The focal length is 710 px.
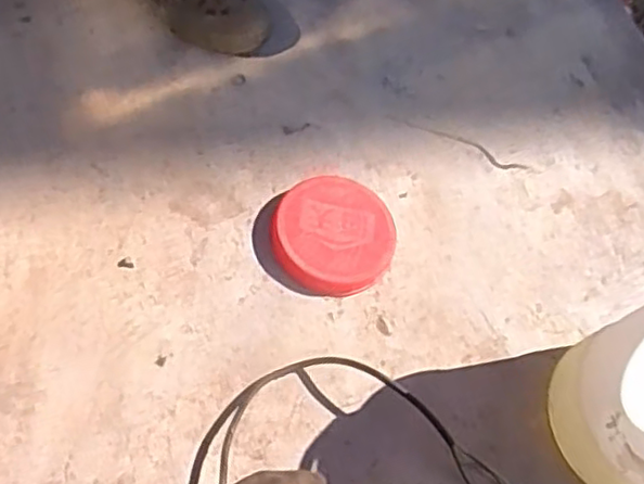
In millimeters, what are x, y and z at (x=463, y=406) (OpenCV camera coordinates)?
(141, 166, 712)

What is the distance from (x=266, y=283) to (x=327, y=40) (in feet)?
1.145

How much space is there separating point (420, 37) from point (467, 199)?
0.240 m

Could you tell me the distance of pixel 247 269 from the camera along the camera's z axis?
724 millimetres

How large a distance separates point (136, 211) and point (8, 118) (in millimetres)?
174

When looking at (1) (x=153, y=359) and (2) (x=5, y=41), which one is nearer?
(1) (x=153, y=359)

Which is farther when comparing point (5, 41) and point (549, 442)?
point (5, 41)

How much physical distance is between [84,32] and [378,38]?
36.4 centimetres

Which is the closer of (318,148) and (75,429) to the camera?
(75,429)

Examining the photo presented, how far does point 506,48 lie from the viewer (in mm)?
963

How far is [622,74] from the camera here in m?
1.011

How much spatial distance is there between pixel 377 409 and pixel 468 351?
4.84 inches

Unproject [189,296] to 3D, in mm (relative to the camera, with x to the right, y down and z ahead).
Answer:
(-133, 55, 696)

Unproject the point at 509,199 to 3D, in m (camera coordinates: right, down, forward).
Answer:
(0.217, -0.049, 0.843)

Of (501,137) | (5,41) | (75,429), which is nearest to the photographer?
(75,429)

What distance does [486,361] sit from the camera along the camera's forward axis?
73.9 centimetres

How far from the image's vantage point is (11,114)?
74.6 cm

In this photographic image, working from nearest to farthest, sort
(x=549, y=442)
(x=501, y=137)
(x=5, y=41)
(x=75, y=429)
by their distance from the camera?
(x=75, y=429) → (x=549, y=442) → (x=5, y=41) → (x=501, y=137)

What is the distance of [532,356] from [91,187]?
0.496m

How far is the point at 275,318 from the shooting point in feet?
2.321

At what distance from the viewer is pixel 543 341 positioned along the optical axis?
2.500 ft

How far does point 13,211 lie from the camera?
0.695 metres

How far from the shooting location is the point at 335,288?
0.723 meters
